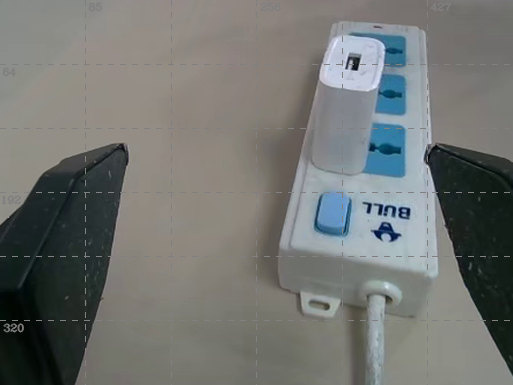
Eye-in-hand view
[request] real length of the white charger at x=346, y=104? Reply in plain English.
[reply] It measures roughly 53 mm.
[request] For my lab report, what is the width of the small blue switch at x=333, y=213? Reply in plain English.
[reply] Maybe 12 mm.
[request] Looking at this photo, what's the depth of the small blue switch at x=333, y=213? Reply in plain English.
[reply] 166 mm.
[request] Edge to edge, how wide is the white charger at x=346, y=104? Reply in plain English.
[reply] Just about 22 mm.
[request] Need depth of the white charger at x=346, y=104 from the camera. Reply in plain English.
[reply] It's roughly 162 mm from the lens.
